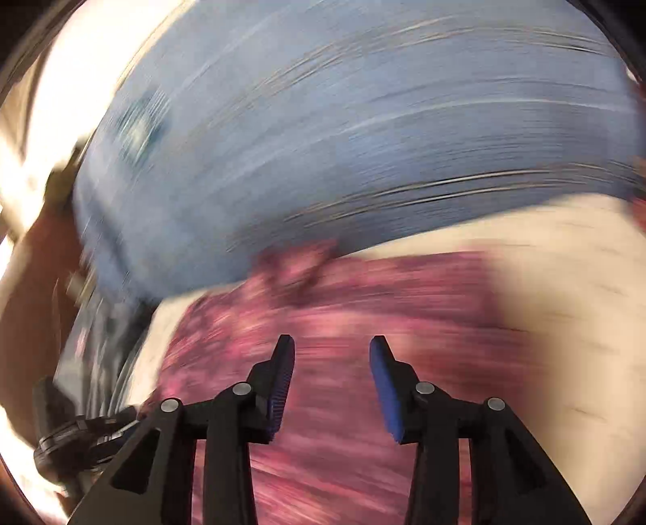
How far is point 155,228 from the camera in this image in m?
0.354

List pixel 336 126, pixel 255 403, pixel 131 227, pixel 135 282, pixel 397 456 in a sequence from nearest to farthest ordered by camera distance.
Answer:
pixel 255 403, pixel 397 456, pixel 336 126, pixel 131 227, pixel 135 282

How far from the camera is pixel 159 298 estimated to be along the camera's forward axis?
0.458m

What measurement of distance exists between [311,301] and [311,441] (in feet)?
0.403

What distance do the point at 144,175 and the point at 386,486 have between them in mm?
477

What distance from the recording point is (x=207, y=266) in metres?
0.368

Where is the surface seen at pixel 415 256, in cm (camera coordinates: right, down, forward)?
(7.6, -1.7, 20.9)

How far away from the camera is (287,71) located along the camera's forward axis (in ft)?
0.608

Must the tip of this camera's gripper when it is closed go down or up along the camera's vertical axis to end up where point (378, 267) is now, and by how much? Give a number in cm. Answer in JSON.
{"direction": "up", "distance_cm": 4.3}

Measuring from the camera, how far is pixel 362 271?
21.6cm

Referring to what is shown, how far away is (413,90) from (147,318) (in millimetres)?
655

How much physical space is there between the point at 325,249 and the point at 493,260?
0.167m

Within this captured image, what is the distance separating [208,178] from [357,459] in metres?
0.333

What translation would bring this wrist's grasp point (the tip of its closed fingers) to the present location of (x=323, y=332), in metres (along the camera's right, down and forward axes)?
(-0.004, 0.011, 0.074)

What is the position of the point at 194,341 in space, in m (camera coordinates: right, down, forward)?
(-0.174, 0.085, 0.287)

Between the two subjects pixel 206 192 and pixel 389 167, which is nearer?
pixel 389 167

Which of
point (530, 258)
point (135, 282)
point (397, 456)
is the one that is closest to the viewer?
point (397, 456)

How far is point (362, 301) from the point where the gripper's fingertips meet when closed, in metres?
0.075

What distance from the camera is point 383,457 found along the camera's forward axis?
12.4cm

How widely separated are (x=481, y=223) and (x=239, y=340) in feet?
0.882

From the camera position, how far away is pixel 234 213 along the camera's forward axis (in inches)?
11.80

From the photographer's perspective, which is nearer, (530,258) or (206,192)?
(530,258)

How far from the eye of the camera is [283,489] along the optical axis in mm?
135

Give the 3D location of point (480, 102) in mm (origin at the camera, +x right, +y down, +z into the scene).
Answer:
(139, -157, 155)

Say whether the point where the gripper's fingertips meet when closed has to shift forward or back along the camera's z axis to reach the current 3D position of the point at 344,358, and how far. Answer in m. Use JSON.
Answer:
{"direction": "forward", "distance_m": 0.052}

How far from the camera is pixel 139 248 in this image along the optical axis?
15.57 inches

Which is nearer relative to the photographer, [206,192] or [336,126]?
[336,126]
